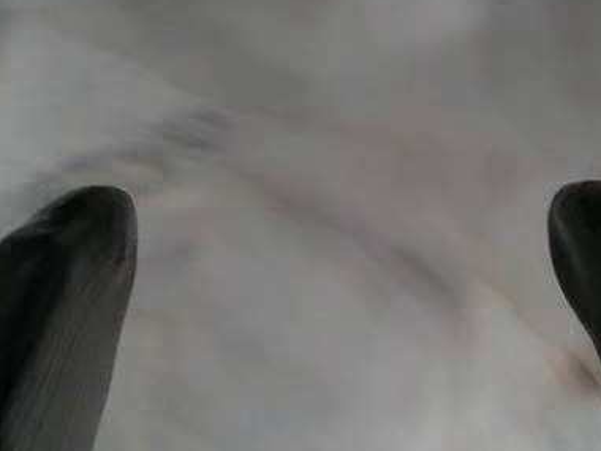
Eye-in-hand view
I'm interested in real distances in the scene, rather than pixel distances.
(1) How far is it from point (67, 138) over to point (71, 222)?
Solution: Looks like 0.788 meters.
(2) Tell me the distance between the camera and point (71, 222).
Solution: Approximately 0.075 meters.
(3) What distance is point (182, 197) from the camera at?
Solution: I'd say 0.797 meters.
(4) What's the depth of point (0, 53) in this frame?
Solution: I'd say 0.825 meters.
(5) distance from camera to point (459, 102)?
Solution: It's 0.827 meters away.
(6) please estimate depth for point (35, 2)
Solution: I'd say 0.838 meters.
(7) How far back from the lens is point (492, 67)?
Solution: It's about 0.833 meters away.
